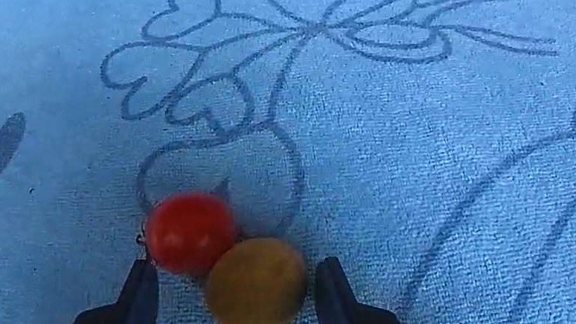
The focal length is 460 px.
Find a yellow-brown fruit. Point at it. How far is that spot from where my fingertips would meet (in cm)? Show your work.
Where the fingertips would meet: pixel (239, 279), depth ≈ 12.9 cm
Yellow-brown fruit: pixel (254, 287), depth ≈ 10.8 cm
Ahead = object depth - fingertip depth = 10.8 - 12.9 = -2.1 cm
Right of the fingertips ≈ 0.3 cm
Down from the fingertips ≈ -0.4 cm
Straight-line distance = sqrt(ahead^2 + right^2 + down^2) = sqrt((-2.1)^2 + 0.3^2 + (-0.4)^2) = 2.2 cm
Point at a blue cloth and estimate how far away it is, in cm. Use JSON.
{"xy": [391, 124], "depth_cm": 16.3}
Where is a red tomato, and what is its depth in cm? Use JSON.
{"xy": [192, 234], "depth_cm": 12.8}
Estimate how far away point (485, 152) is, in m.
0.15
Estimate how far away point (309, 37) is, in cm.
20.0
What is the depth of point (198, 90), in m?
0.19
